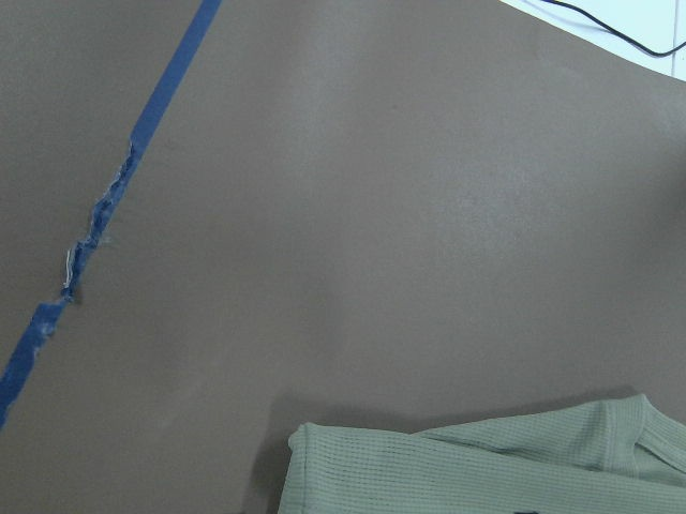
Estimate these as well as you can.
Operator: Now find how far the spot at pixel x=239, y=100 is from the spot at pixel x=310, y=359. Answer in centimetres. No need to be exact. Write numbers in words.
Robot: fifteen centimetres
Operator: Could you estimate how far the spot at pixel x=330, y=471 is from the camera? Answer in centimetres. No need to be exact. Write numbers in words.
Robot: twenty-three centimetres
Operator: the spot at pixel x=656, y=302 further from lens than the spot at pixel x=258, y=226
(yes/no)
Robot: yes
Operator: Find the distance between the spot at pixel x=39, y=463 and the camera. Answer in centimetres. No need to be exact. Write numbers in words.
Robot: twenty-one centimetres
Operator: The spot at pixel x=310, y=359 is how far from the camera? Answer in centimetres. No need to be exact. Write numbers in words.
Robot: twenty-four centimetres
Operator: what is distance of the spot at pixel x=271, y=284 to the camera
Answer in centimetres. No need to be exact. Write numbers in words.
Robot: twenty-five centimetres
Operator: I need the actual distance from the spot at pixel x=656, y=302 to the spot at pixel x=258, y=226, not the on-screen one. Answer in centimetres. No need to be exact. Write numbers in words.
Robot: twenty-four centimetres
